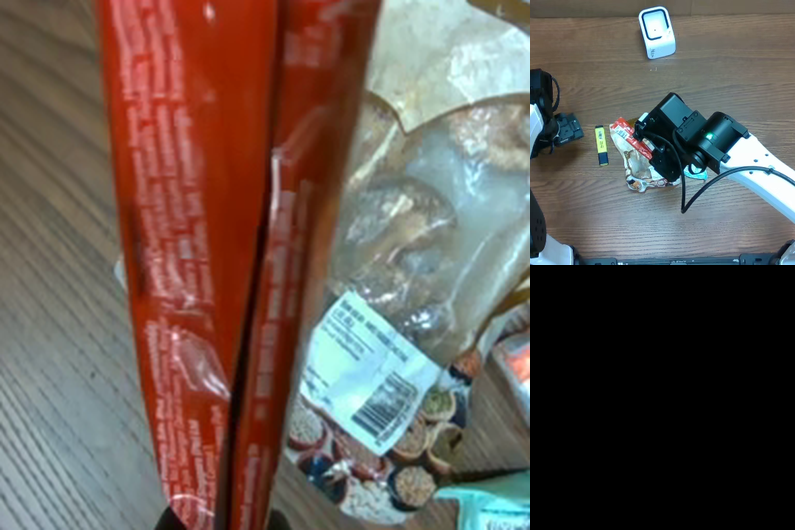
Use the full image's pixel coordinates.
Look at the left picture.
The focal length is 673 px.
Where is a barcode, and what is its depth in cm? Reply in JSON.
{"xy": [375, 388], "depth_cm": 23.5}
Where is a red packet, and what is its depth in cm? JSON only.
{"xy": [224, 239], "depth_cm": 7.4}
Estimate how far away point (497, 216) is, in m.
0.234
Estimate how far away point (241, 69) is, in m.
0.070
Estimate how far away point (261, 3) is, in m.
0.068
